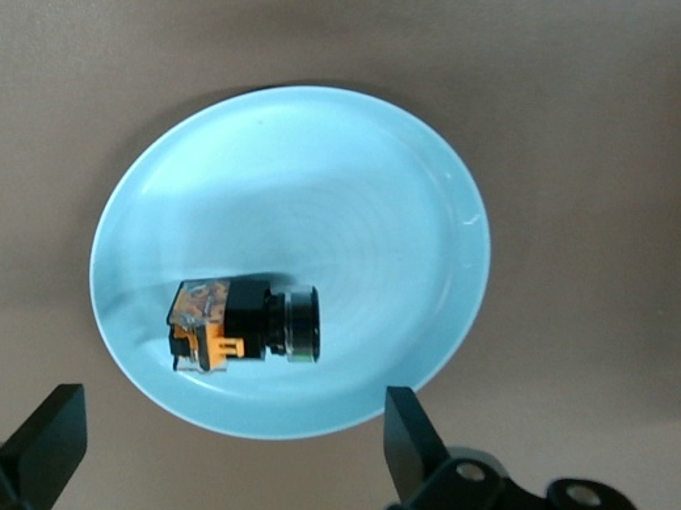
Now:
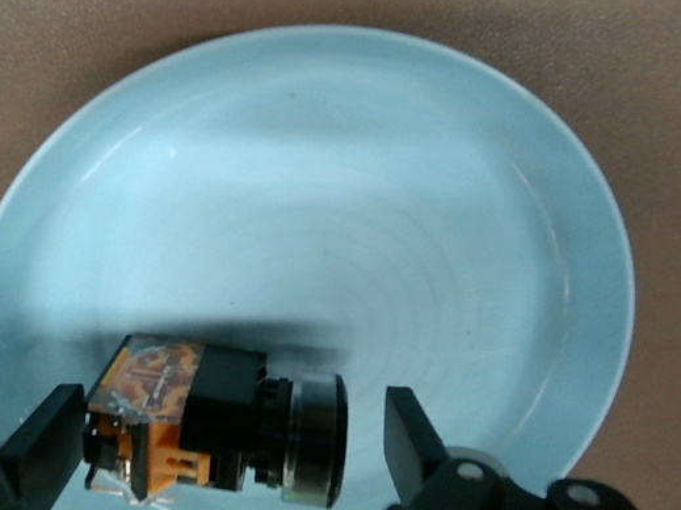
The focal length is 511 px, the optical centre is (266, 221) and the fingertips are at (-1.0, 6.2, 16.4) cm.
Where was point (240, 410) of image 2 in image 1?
[256, 312]
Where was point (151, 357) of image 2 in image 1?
[198, 292]
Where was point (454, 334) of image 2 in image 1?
[387, 253]
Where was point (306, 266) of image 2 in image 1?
[286, 224]
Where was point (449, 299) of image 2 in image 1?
[380, 232]
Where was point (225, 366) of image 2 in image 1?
[243, 291]
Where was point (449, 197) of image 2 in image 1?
[369, 170]
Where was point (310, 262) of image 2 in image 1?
[288, 221]
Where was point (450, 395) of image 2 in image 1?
[392, 291]
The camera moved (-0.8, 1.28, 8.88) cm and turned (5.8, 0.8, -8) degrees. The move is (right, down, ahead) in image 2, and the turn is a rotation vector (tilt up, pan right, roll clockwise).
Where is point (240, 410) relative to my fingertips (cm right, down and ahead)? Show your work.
In image 1: (256, 312)
Lens distortion: small
With the camera's turn undone = (256, 312) rotated by (-5.8, -0.8, 8) degrees = (232, 364)
Parallax in y = 364 - 410 = -46 px
Pixels from centre = 364 - 221 = 143 px
Depth = (focal length * move down - pixels from centre * move ahead) / parallax = (511 * 1.28 - 143 * 8.88) / (-46) = (654.08 - 1269.84) / (-46) = -615.76 / (-46) = 13.4 cm
Right of the camera = (x - centre x) * depth / focal length = (240 - 266) * 13.4 / 511 = -0.7 cm
Down from the camera = (y - centre y) * depth / focal length = (410 - 221) * 13.4 / 511 = 5.0 cm
From the fingertips = (right, down, depth) - fingertips = (-0.7, 5.0, 13.4) - (-1.0, 6.2, 16.4) = (0.3, -1.2, -3.0) cm
Between the fingers? maybe
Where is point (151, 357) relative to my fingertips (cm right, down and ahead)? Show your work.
In image 1: (198, 292)
Lens distortion: small
With the camera's turn undone = (198, 292) rotated by (-5.8, -0.8, 8) degrees = (176, 335)
Parallax in x = 176 - 151 = 25 px
Pixels from centre = 176 - 266 = -90 px
Depth = (focal length * move right - pixels from centre * move ahead) / parallax = (511 * (-0.8) - (-90) * 8.88) / 25 = (-408.8 - (-799.2)) / 25 = 390.4 / 25 = 15.6 cm
Right of the camera = (x - centre x) * depth / focal length = (151 - 266) * 15.6 / 511 = -3.5 cm
Down from the camera = (y - centre y) * depth / focal length = (357 - 221) * 15.6 / 511 = 4.2 cm
From the fingertips = (right, down, depth) - fingertips = (-3.5, 4.2, 15.6) - (-1.0, 6.2, 16.4) = (-2.5, -2.0, -0.8) cm
Between the fingers? no
